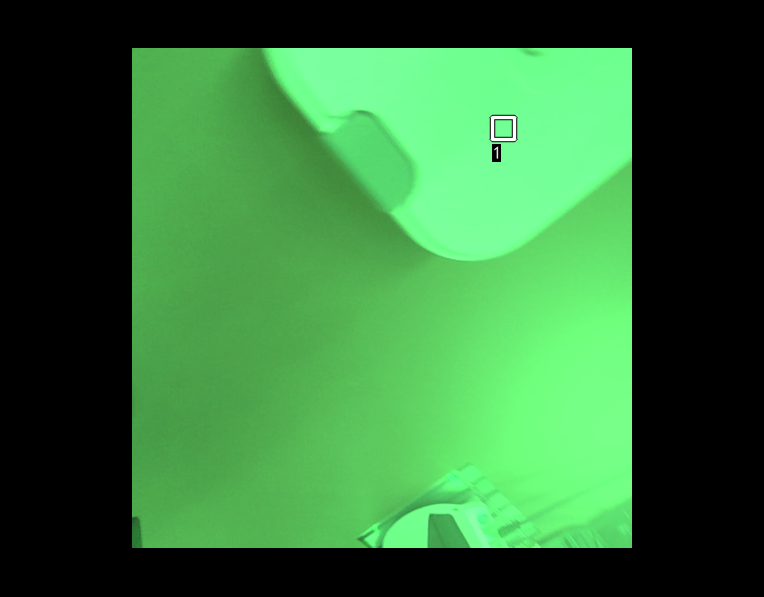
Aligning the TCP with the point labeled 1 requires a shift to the right.
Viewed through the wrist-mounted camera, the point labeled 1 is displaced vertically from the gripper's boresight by 7.1 inches up.
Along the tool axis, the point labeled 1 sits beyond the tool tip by 5.7 inches.
